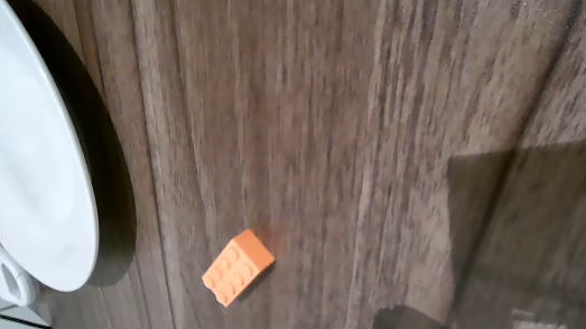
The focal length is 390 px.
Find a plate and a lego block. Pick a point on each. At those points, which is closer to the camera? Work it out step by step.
Plate: pixel (16, 158), depth ≈ 26.3 cm
Lego block: pixel (238, 266), depth ≈ 15.8 cm
Comparison: 15.8 < 26.3
Closer to the camera: lego block
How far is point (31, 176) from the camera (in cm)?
25.9
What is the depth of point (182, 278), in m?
0.208
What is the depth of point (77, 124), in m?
0.214
